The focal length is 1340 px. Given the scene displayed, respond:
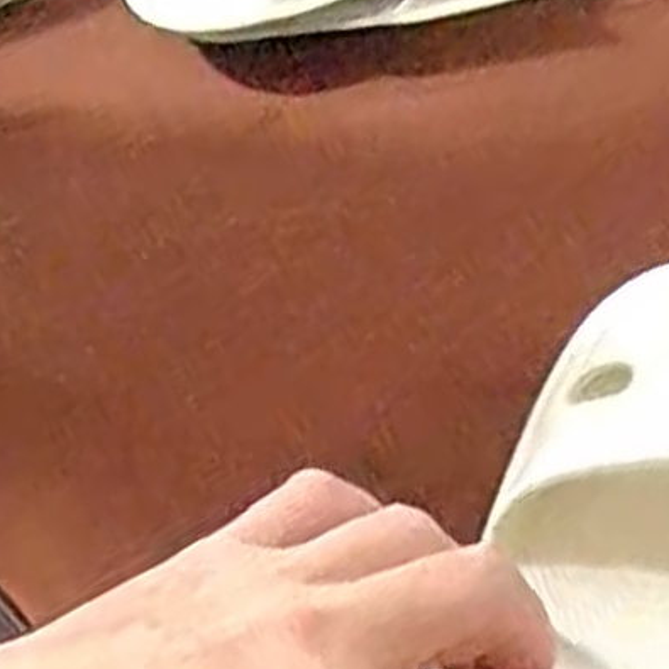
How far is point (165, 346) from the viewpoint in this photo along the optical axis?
2.497 feet

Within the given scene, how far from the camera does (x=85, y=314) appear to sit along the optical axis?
2.426 ft

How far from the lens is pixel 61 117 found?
24.33 inches

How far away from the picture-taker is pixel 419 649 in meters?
0.270

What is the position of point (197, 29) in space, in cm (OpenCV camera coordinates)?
(-5.9, -13.1, 57.1)

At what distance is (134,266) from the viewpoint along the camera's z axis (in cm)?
70.7

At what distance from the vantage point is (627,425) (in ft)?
1.133

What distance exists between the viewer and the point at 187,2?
583 millimetres

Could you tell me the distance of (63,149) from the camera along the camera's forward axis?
0.644 metres

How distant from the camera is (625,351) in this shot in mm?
380
